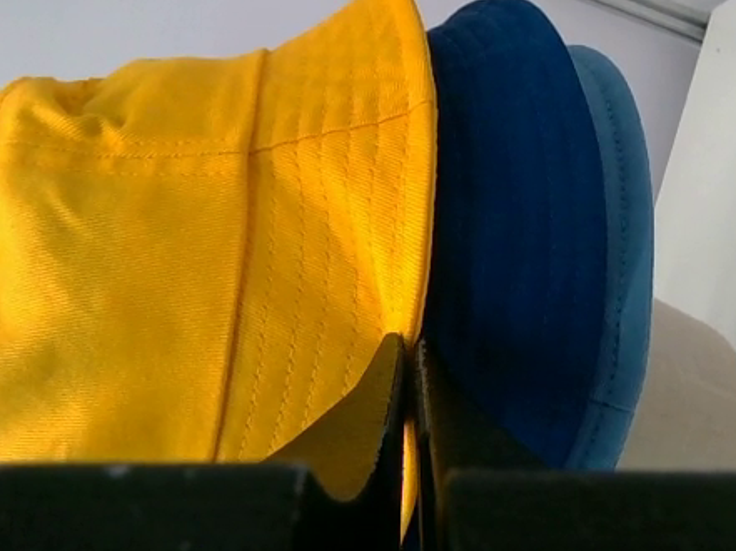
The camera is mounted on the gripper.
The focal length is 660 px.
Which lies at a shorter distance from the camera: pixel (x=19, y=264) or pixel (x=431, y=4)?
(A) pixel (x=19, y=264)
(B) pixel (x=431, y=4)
A
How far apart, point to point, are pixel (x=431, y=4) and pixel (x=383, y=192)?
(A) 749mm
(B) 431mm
A
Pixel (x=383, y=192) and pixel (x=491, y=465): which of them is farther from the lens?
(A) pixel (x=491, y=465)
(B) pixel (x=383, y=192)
B
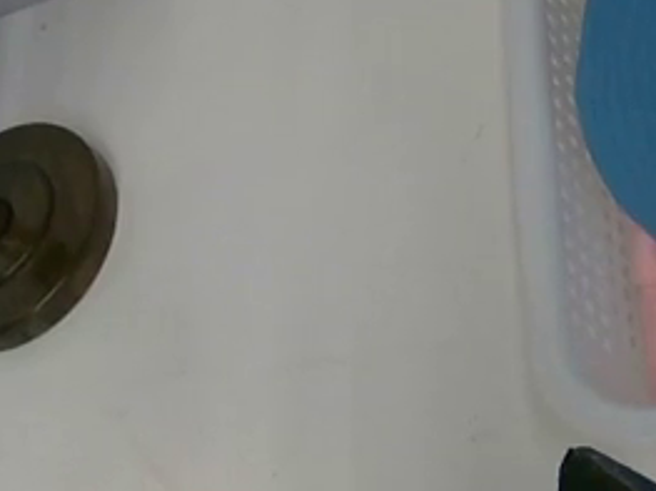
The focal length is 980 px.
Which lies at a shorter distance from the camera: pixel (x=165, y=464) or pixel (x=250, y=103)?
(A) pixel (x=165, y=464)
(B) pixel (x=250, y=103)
A
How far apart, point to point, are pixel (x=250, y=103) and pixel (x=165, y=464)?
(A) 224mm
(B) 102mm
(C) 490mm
A
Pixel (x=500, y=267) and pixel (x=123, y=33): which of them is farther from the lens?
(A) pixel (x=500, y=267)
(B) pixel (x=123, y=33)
B
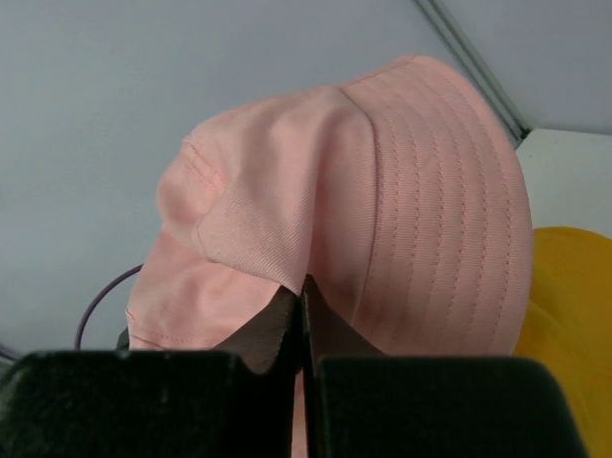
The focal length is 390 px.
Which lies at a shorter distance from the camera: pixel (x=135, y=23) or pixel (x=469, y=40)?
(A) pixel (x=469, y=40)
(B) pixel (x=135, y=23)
B
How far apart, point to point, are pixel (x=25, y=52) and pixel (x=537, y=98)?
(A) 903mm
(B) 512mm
A
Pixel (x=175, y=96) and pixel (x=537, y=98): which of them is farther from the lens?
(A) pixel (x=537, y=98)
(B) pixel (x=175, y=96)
A
